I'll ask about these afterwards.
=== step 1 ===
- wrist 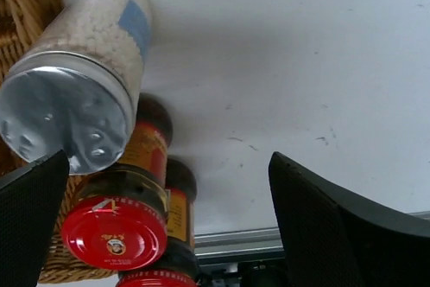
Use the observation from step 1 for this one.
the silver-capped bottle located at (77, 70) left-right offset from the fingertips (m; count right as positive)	-0.04
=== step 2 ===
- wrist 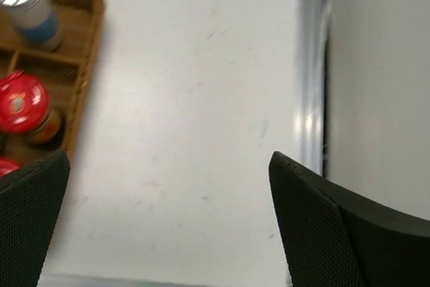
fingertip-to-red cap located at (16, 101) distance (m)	0.27
